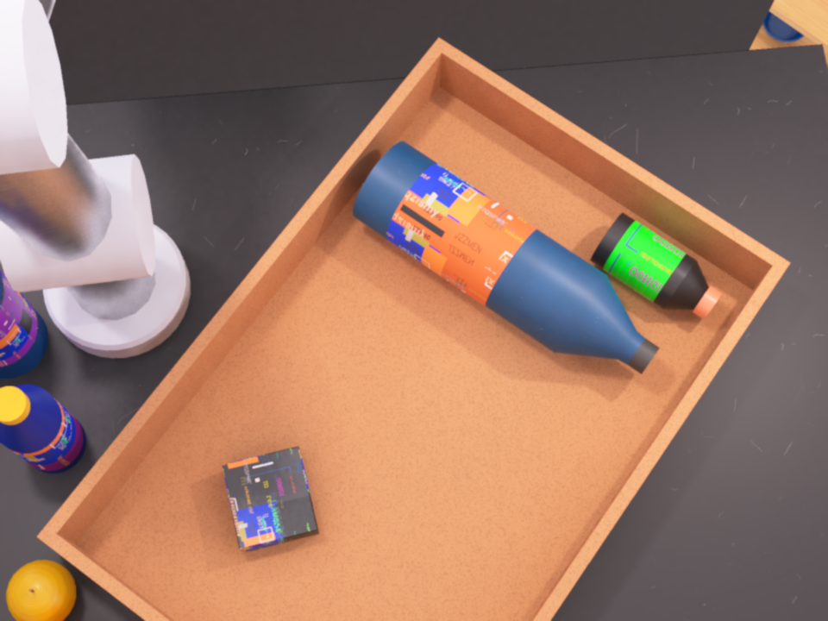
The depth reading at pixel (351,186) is 1.29 m.
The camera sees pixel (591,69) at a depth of 1.36 m.
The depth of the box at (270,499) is 1.19 m.
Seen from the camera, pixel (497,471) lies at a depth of 1.23 m.
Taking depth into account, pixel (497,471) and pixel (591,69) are 0.43 m apart.
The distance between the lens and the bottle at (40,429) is 1.12 m.
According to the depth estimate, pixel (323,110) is 1.34 m from the camera.
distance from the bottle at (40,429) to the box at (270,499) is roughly 0.21 m
